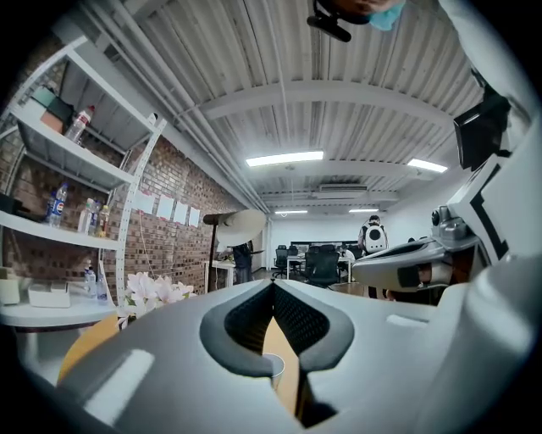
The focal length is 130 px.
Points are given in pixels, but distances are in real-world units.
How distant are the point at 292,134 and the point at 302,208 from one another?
319.1 centimetres

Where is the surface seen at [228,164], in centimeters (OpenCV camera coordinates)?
(-77.3, -97.9, 223.6)

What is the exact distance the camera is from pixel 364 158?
227.6cm

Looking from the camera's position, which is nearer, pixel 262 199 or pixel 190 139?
pixel 190 139

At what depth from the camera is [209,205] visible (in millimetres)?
2269

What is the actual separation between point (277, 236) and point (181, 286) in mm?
4903

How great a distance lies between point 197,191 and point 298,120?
1983 millimetres

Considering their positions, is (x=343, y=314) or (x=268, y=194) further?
(x=268, y=194)

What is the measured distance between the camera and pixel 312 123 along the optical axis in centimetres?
170.0

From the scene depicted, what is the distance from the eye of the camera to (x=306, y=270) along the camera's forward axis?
2.551 metres

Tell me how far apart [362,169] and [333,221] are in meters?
2.739

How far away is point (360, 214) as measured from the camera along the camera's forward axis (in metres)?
4.526

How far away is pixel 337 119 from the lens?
5.059 ft

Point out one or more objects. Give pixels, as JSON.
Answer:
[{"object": "cup", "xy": [276, 368]}]

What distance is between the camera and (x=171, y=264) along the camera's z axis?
1.382 meters

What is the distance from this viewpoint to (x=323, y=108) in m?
1.413

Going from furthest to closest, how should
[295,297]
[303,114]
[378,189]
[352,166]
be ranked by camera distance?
1. [378,189]
2. [352,166]
3. [303,114]
4. [295,297]

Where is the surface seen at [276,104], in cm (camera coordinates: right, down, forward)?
(9.9, -157.4, 144.4)
